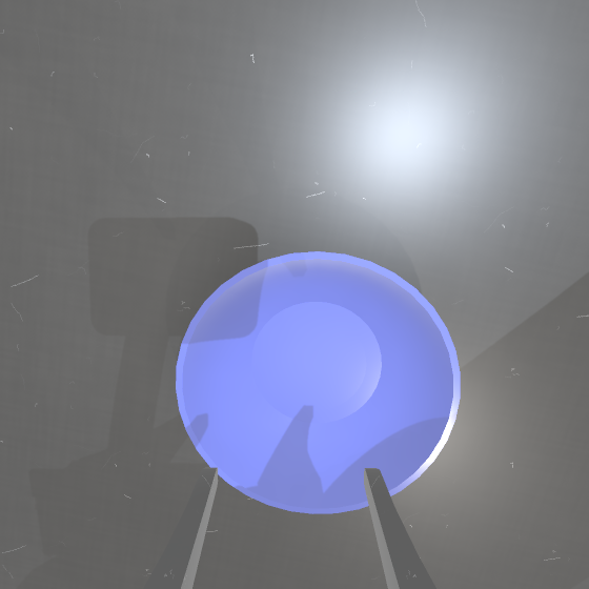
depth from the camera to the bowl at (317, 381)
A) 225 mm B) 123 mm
A
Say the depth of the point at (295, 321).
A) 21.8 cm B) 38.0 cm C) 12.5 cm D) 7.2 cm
A
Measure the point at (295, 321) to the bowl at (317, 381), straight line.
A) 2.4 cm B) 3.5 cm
B
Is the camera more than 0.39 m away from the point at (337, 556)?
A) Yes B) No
B
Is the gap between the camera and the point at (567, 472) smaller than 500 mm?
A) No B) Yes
B
